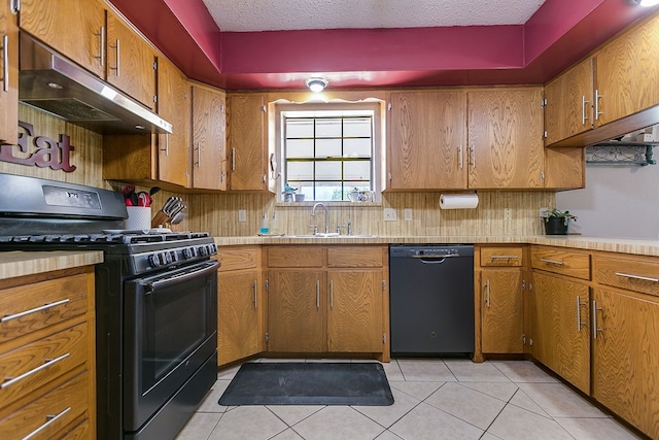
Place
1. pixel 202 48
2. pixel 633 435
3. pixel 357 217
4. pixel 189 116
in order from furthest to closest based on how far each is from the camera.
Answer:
1. pixel 357 217
2. pixel 189 116
3. pixel 202 48
4. pixel 633 435

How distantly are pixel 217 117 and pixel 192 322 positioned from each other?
62.6 inches

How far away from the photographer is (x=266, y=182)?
102 inches

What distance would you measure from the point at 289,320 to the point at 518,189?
2.09 metres

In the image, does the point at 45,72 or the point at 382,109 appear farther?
the point at 382,109

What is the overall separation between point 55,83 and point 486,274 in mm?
2591

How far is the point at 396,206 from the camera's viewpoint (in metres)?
2.80

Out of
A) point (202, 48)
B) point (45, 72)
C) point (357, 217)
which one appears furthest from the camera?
point (357, 217)

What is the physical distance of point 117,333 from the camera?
45.0 inches

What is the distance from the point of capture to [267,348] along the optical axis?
2.27 metres

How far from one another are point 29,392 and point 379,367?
181 centimetres

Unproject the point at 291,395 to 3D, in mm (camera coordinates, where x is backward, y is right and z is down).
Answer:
(-1808, -215, 1001)

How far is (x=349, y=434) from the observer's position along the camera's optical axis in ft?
4.86

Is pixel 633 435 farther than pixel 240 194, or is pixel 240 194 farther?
pixel 240 194

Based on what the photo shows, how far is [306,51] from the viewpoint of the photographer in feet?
7.54

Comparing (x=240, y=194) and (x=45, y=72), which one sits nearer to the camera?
(x=45, y=72)

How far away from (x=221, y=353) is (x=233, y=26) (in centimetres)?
226

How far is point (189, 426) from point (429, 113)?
2552 millimetres

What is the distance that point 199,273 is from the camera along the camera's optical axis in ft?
5.16

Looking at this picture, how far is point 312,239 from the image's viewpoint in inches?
89.0

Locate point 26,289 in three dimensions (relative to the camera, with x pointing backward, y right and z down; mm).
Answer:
(-888, -852, 194)

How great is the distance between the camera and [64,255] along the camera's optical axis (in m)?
1.02

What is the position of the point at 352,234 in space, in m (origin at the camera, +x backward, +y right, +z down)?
(-2.78, 0.20, 0.13)
